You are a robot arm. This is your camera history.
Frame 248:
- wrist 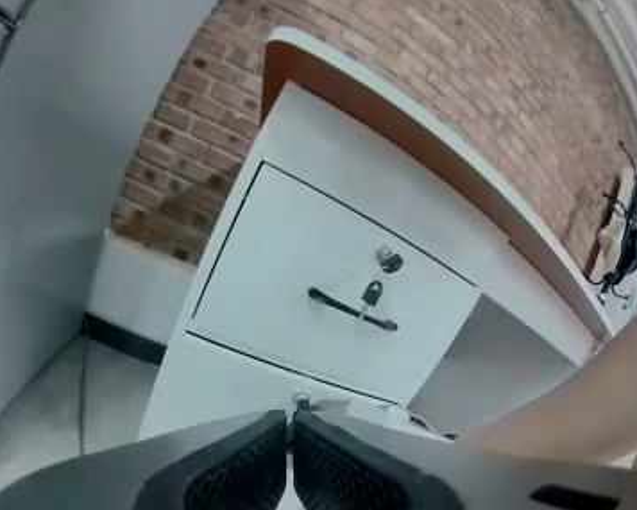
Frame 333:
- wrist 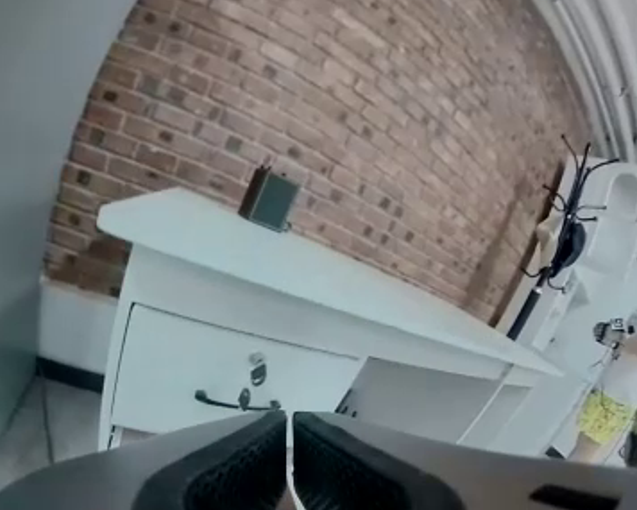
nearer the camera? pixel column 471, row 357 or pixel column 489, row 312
pixel column 471, row 357
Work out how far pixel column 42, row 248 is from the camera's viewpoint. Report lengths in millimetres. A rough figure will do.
505
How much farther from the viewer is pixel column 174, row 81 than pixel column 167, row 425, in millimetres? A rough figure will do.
331
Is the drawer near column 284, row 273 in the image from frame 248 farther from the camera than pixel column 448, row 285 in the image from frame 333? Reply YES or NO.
NO.
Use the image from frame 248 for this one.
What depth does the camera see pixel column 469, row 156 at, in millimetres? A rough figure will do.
221
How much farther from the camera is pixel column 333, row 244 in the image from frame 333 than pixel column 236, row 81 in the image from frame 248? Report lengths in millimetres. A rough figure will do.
262
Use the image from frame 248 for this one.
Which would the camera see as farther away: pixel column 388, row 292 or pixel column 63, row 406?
pixel column 63, row 406
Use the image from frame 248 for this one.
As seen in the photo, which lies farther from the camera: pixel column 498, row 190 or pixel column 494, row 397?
pixel column 494, row 397
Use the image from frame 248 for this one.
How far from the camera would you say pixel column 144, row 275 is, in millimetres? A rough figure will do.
675
